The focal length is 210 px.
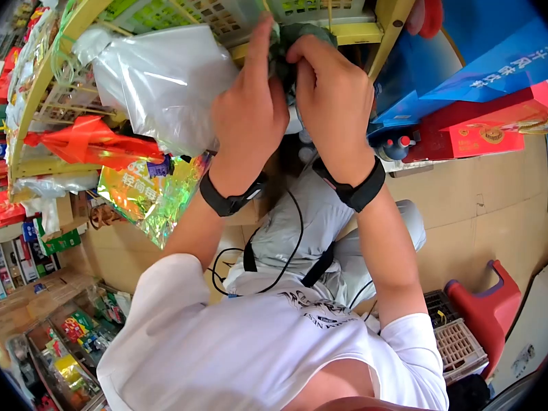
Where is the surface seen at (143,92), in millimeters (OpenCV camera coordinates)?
(-131, -111, 159)

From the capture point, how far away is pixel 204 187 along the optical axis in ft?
0.86

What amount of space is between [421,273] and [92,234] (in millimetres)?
2598

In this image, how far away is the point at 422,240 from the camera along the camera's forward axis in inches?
19.13

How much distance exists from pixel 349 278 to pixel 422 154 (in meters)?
0.40

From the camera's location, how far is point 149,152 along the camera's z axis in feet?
1.27

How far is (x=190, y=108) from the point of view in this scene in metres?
0.22

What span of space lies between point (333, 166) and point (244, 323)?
0.21 metres

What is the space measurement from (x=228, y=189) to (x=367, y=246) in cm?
19.4

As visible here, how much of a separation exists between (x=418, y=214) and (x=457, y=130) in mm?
250

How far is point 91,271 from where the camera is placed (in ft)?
4.60

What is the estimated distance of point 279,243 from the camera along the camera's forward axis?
0.48m

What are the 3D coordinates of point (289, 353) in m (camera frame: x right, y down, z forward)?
(0.017, 0.157, 0.182)

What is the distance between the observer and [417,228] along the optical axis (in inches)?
18.35

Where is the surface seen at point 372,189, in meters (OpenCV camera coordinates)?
(0.108, -0.016, 0.214)

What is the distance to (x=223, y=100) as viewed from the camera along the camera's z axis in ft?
0.61

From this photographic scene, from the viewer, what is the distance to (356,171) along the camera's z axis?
0.21 m
